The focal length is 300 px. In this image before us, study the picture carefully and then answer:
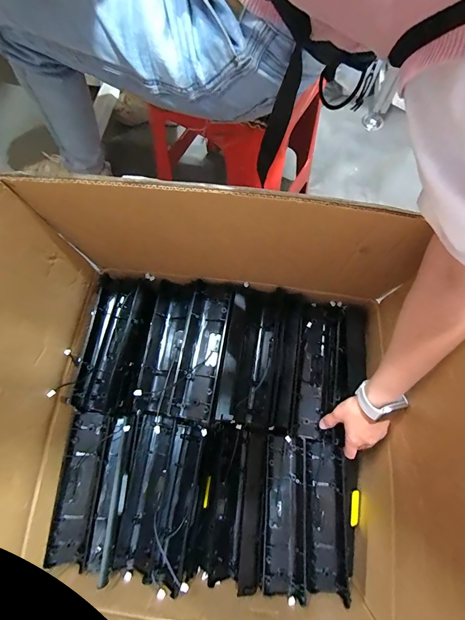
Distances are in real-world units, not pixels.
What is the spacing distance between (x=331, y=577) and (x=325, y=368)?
354mm

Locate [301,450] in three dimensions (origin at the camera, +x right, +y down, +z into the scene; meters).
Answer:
(0.127, 0.259, 0.555)

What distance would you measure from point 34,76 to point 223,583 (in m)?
0.927

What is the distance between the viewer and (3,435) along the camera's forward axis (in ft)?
1.328

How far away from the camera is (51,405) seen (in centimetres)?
49.2

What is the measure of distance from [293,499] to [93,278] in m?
0.553

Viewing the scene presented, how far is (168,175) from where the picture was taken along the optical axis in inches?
27.42

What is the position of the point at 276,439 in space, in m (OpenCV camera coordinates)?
(0.085, 0.249, 0.582)

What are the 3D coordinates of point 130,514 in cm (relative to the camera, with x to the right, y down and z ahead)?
(-17.9, 36.0, 53.1)

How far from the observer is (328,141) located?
103.7 centimetres

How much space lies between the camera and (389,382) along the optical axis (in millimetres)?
403

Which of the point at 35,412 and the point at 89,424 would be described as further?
the point at 89,424

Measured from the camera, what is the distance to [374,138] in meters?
1.028

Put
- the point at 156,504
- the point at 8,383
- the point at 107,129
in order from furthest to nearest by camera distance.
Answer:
the point at 107,129
the point at 156,504
the point at 8,383

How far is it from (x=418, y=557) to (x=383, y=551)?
0.114 m

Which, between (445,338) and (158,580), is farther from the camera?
(158,580)

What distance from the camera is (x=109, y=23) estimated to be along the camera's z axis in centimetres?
36.3

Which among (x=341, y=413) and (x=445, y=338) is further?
(x=341, y=413)

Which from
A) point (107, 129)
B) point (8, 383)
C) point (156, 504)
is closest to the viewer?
point (8, 383)

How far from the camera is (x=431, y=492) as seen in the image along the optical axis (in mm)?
376

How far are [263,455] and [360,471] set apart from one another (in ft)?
0.633

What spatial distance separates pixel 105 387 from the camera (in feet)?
1.853

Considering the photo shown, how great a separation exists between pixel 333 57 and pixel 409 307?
1.132 ft
